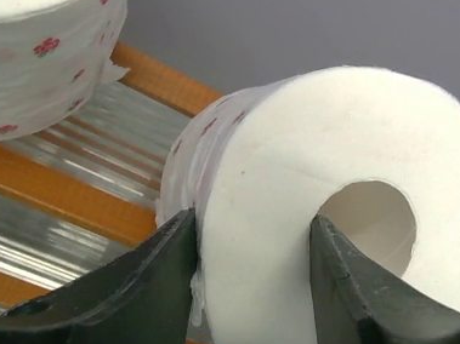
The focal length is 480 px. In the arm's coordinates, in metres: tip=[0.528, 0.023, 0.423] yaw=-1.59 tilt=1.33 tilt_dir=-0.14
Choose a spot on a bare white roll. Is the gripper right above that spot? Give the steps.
Bare white roll: pixel (375, 148)
Spot straight below the gripper: (253, 222)
Offset right in the image ≈ 0.025 m
Offset up in the image ≈ 0.018 m
Image right, in the arm's axes = (cos(yaw), sin(yaw)) = (cos(-1.59), sin(-1.59)) = (-0.019, -1.000)
Image up, in the arm's axes = (-sin(yaw), cos(yaw)) = (1.000, -0.019)
Move = offset right · image right + offset up · image up = 0.025 · (-0.019, -1.000) + 0.018 · (1.000, -0.019) = (0.018, -0.025) m
Target = tip + move = (0.528, 0.023) + (0.018, -0.025) = (0.546, -0.002) m
Distance to move = √(0.018² + (-0.025)²) = 0.031 m
Lined up (within 0.02 m)? 0.031 ≥ 0.02, so no
